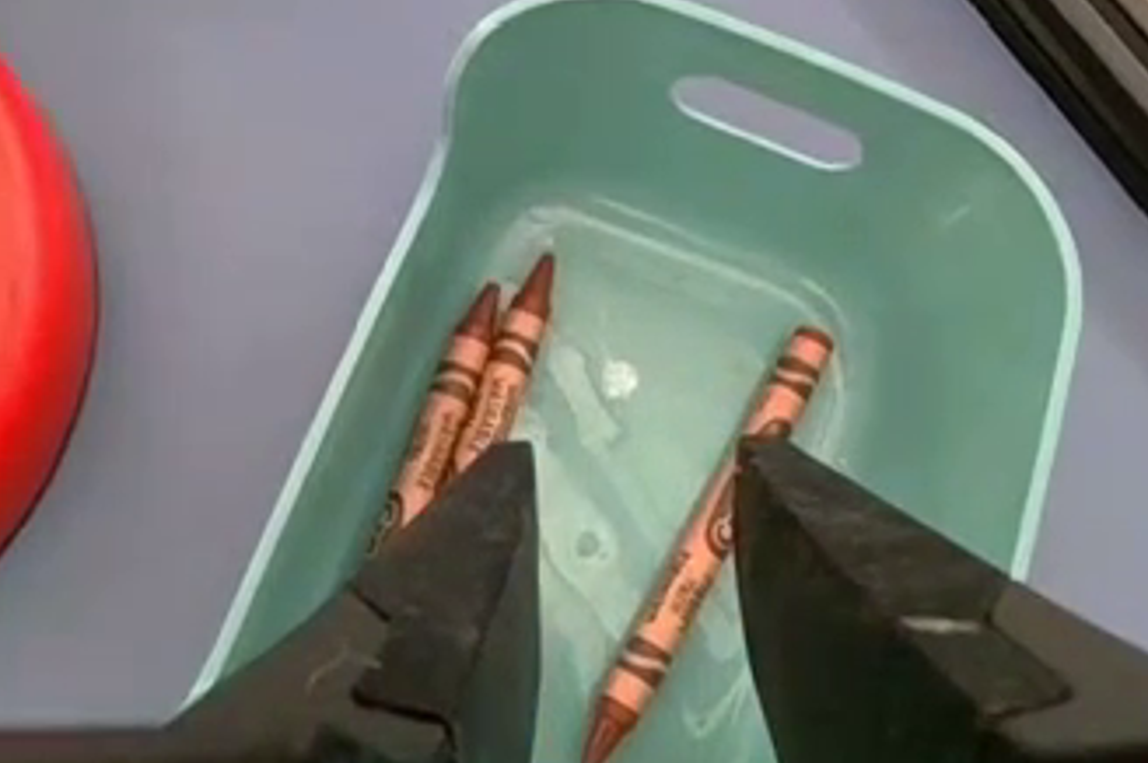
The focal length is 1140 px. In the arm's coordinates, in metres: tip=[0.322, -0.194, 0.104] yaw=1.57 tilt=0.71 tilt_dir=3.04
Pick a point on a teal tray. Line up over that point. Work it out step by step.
Teal tray: pixel (946, 183)
Spot straight below the gripper: (537, 618)
Error right in the image ≈ 0.063 m
Error up in the image ≈ 0.065 m
Image right, in the arm's axes = (cos(yaw), sin(yaw)) = (cos(1.57), sin(1.57)) = (0.001, 1.000)
Image up, in the arm's axes = (-sin(yaw), cos(yaw)) = (-1.000, 0.001)
Move = error right × image right + error up × image up = 0.063 × (0.001, 1.000) + 0.065 × (-1.000, 0.001) = (-0.065, 0.063) m
Goal = tip + move = (0.322, -0.194) + (-0.065, 0.063) = (0.257, -0.131) m
Distance to move = √((-0.065)² + 0.063²) = 0.091 m
Lined up before the move (within 0.02 m)? 0.091 ≥ 0.02, so no
